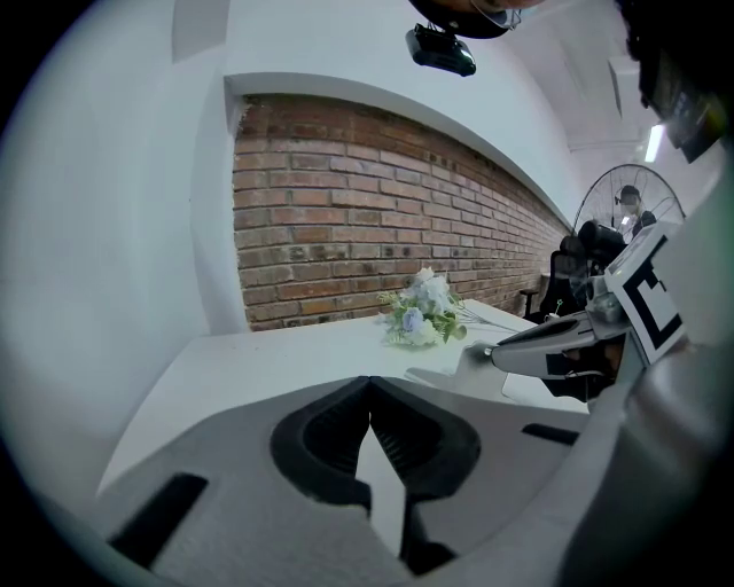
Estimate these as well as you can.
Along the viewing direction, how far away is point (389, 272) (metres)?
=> 0.65
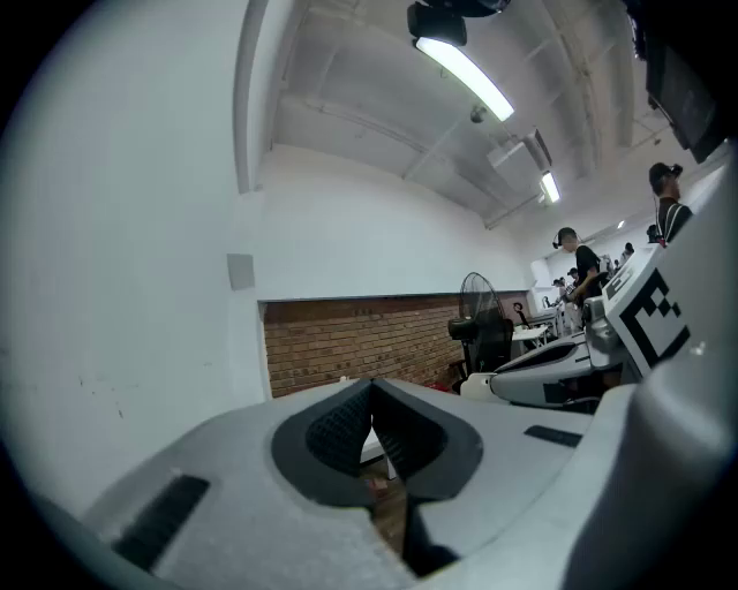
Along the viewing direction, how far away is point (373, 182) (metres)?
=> 1.84
